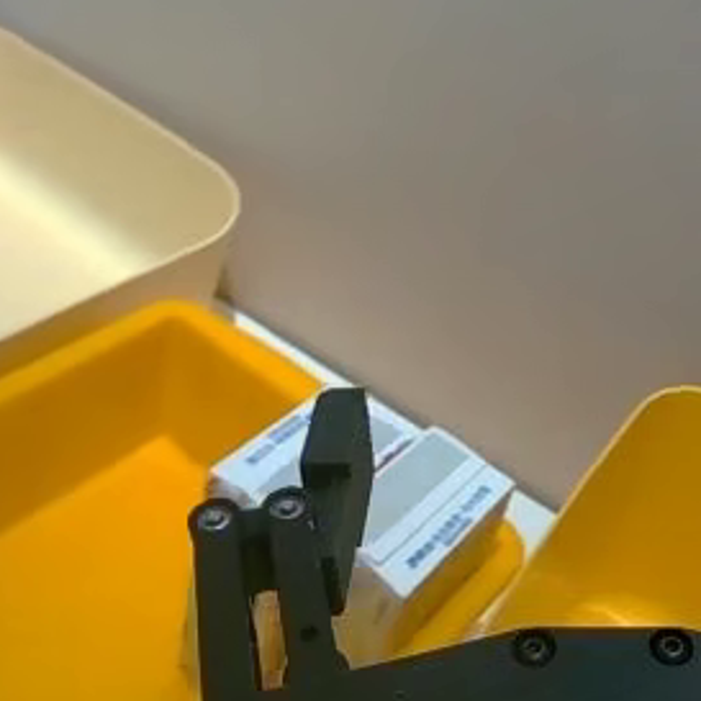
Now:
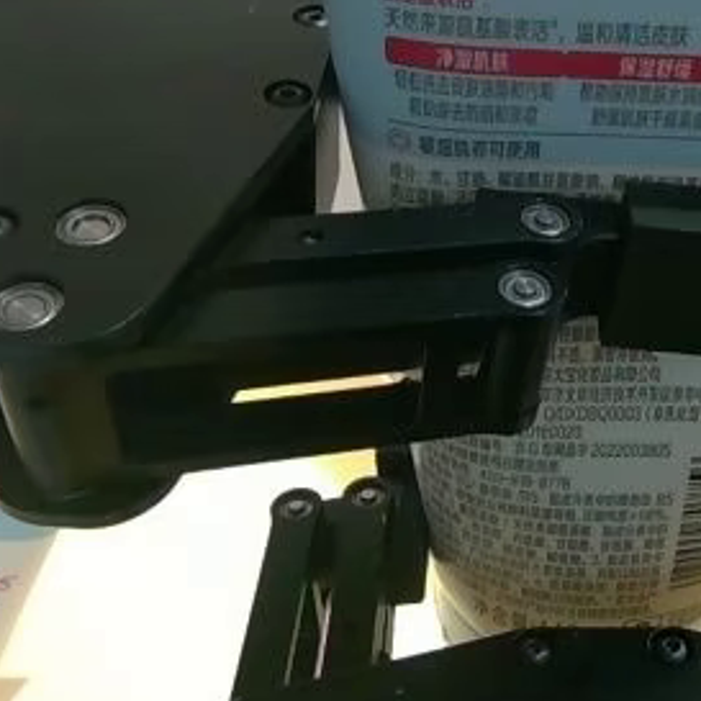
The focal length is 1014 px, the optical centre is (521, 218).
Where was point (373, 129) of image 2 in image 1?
out of view
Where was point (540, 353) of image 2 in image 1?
out of view
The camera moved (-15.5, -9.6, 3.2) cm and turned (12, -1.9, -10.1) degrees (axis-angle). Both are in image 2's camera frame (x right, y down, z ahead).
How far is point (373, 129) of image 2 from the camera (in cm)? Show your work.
Same point in image 1: out of view, so can't triangulate
Depth ≈ 11.2 cm
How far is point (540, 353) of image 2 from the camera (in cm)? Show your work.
Same point in image 1: out of view, so can't triangulate
Depth ≈ 10.6 cm
